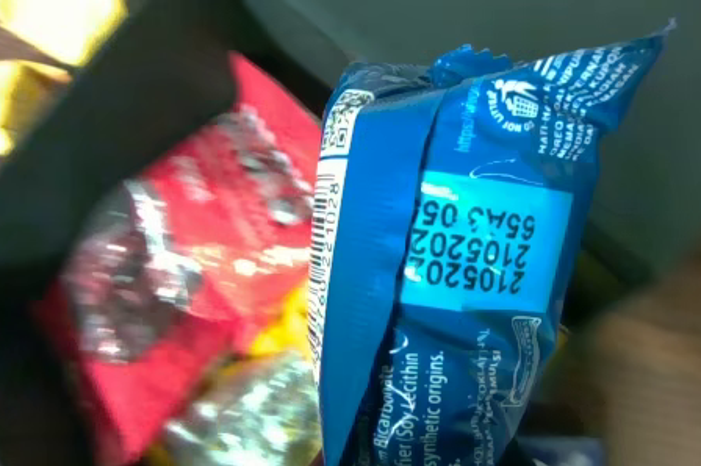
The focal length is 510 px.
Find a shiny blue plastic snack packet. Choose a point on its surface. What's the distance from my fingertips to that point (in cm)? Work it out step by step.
Where the fingertips would meet: at (412, 465), depth ≈ 9.5 cm
Shiny blue plastic snack packet: at (457, 166), depth ≈ 6.3 cm
Ahead = object depth − fingertip depth = 6.3 − 9.5 = -3.2 cm
Right of the fingertips ≈ 0.6 cm
Down from the fingertips ≈ -4.9 cm
Distance = √(ahead² + right² + down²) = √((-3.2)² + 0.6² + (-4.9)²) = 5.9 cm
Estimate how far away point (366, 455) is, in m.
0.07
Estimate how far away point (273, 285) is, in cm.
19.7
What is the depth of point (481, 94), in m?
0.06
